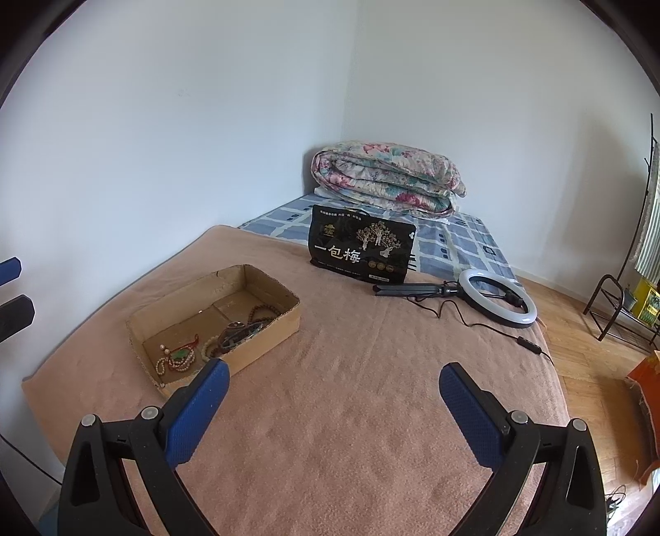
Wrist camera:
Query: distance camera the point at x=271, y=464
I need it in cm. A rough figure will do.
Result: 24
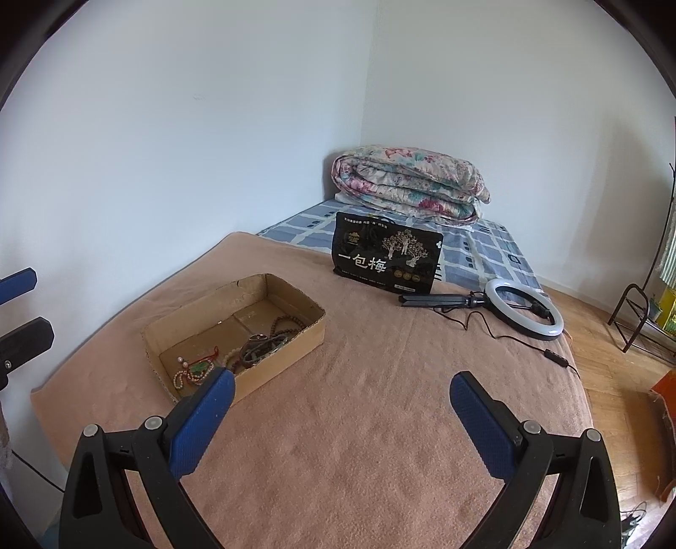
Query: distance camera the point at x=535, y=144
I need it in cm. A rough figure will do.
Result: 105
